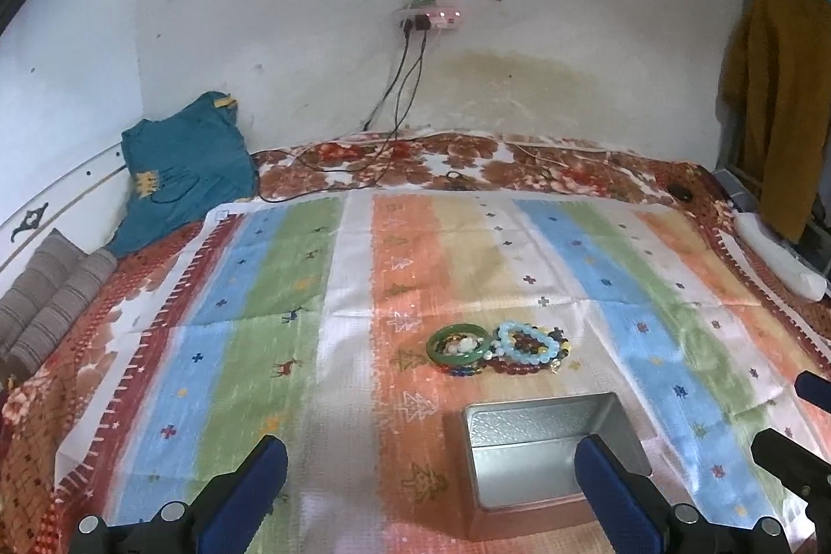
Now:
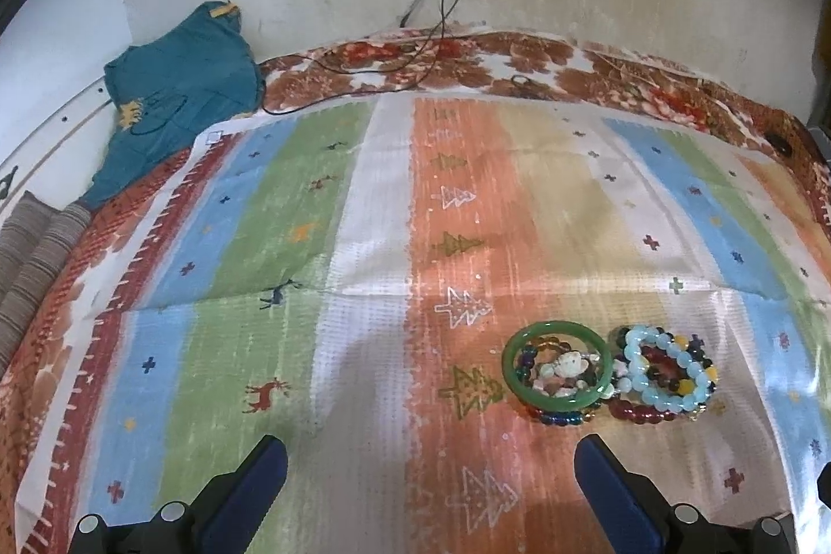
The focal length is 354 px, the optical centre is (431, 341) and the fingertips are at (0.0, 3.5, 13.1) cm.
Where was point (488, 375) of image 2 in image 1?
[417, 353]
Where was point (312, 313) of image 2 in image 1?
[315, 324]
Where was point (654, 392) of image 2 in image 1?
[519, 353]
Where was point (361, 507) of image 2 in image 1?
[346, 413]
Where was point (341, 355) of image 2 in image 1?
[333, 345]
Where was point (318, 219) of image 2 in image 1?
[313, 276]
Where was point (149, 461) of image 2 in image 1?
[199, 412]
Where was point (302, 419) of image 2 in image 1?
[310, 378]
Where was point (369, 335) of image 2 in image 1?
[349, 335]
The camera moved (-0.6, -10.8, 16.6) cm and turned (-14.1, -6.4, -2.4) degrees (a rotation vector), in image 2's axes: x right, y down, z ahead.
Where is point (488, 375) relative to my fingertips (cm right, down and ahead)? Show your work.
In image 1: (417, 353)
Lens distortion: small
Without the rotation = (417, 353) rotated by (14.1, 6.4, 2.4) degrees = (458, 265)
Parallax in y = 265 − 375 = -110 px
Pixels from centre = 265 − 341 = -76 px
Depth = (focal length × move down − pixels from centre × move ahead) ÷ parallax = (354 × (-10.8) − (-76) × 16.6) ÷ (-110) = (-3823.2 − (-1261.6)) ÷ (-110) = -2561.6 ÷ (-110) = 23.3 cm
Right of the camera = (x − centre x) × depth ÷ focal length = (488 − 431) × 23.3 ÷ 354 = 3.8 cm
Down from the camera = (y − centre y) × depth ÷ focal length = (375 − 341) × 23.3 ÷ 354 = 2.2 cm
Offset = (right, down, depth) − fingertips = (3.8, 2.2, 23.3) − (0.0, 3.5, 13.1) = (3.8, -1.3, 10.2) cm
If I closed now, would that point be between the fingertips? no
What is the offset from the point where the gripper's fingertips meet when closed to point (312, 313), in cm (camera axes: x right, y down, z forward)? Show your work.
In image 1: (315, 324)
Lens distortion: small
Without the rotation = (315, 324) rotated by (14.1, 6.4, 2.4) degrees = (356, 231)
Parallax in y = 231 − 313 = -82 px
Pixels from centre = 231 − 341 = -110 px
Depth = (focal length × move down − pixels from centre × move ahead) ÷ parallax = (354 × (-10.8) − (-110) × 16.6) ÷ (-82) = (-3823.2 − (-1826)) ÷ (-82) = -1997.2 ÷ (-82) = 24.4 cm
Right of the camera ≈ -8.5 cm
Down from the camera ≈ -2.0 cm
Offset = (right, down, depth) − fingertips = (-8.5, -2.0, 24.4) − (0.0, 3.5, 13.1) = (-8.5, -5.5, 11.3) cm
If I closed now, would that point be between the fingertips? no
